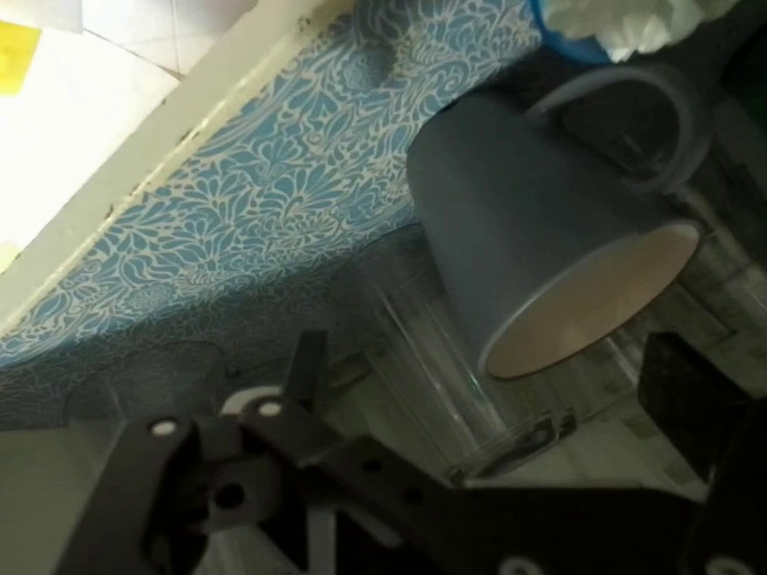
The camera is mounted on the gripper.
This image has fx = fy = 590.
[request] right or left: where does the grey mug have to go to get to the blue patterned liner?
[reply] Left.
[request] Would the gripper, opening to 0.05 m, be wide enough for the grey mug? Reply YES or NO.
[reply] NO.
